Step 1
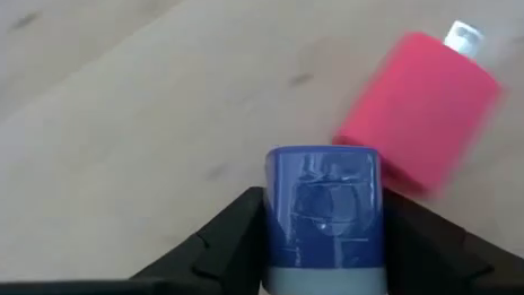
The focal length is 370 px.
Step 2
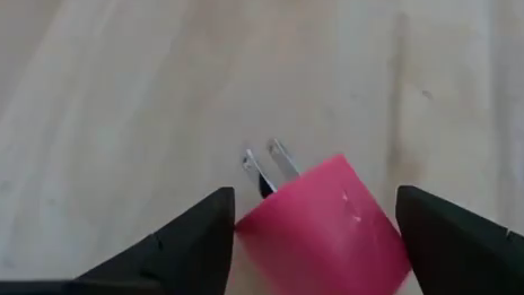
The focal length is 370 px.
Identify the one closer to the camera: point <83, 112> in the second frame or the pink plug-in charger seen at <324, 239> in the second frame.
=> The pink plug-in charger seen at <324, 239> in the second frame.
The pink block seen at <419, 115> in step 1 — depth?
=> 4.1 in.
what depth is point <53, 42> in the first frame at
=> 6.0 in.
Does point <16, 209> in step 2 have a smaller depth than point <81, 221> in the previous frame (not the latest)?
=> Yes.
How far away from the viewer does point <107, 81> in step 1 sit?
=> 5.8 in.
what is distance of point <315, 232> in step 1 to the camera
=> 3.2 in.
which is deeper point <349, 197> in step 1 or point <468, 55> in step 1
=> Point <468, 55> in step 1.
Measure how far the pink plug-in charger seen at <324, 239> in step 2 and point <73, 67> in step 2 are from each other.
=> 4.2 in.
